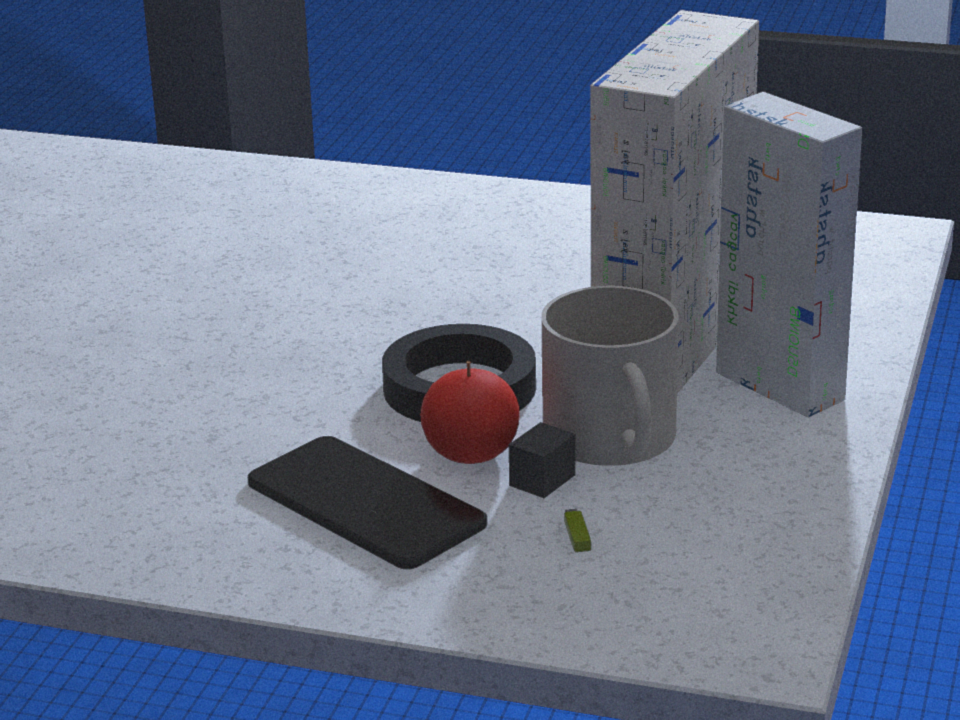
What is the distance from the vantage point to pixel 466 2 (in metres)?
4.945

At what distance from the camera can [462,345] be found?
1.562 meters

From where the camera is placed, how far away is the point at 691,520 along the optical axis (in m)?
1.374

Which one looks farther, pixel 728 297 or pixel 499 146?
pixel 499 146

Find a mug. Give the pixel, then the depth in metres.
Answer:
(611, 380), 1.406 metres

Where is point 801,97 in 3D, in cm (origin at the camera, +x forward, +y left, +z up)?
(354.8, -52.4, 42.8)

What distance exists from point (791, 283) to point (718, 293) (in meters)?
0.074

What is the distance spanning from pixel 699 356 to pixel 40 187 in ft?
2.104

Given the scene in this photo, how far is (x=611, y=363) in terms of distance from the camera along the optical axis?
140.0 centimetres

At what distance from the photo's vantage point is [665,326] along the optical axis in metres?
1.458

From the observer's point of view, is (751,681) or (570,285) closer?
(751,681)

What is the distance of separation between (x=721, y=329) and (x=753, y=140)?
5.96 inches

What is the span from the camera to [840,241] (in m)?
1.439

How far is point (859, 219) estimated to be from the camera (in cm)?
177.2

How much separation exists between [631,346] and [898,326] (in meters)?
0.296

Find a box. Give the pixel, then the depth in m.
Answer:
(668, 167), 1.426 m

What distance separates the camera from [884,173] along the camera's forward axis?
3.567m

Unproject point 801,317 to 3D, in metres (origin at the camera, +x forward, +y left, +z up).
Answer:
(1.458, -0.215, 0.028)

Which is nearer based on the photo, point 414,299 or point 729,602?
point 729,602
